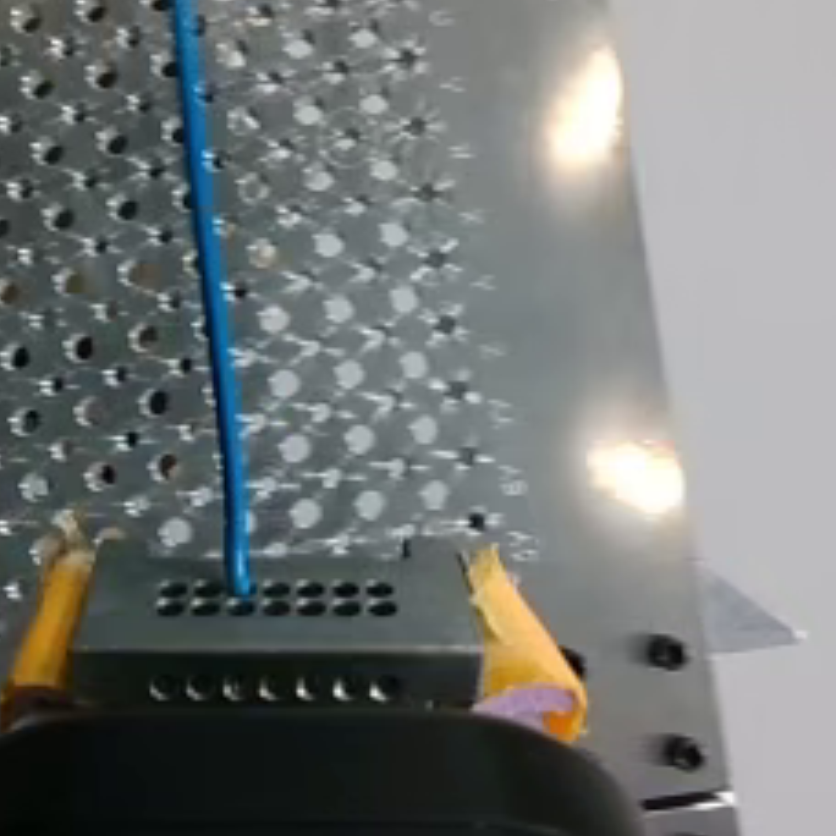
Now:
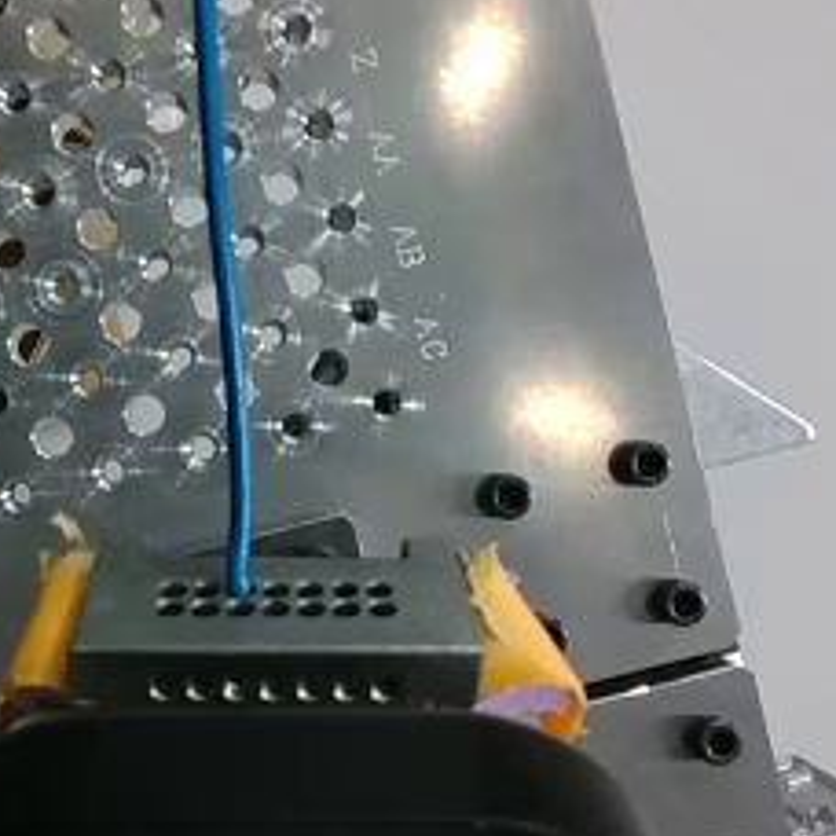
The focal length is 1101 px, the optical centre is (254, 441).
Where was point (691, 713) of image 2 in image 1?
[687, 832]
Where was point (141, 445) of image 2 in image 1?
hidden
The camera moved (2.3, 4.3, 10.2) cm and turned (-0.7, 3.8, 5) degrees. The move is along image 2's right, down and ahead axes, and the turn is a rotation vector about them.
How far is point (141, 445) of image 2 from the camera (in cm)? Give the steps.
Same point in image 1: hidden, so can't triangulate
Depth by eye ≈ 23.1 cm
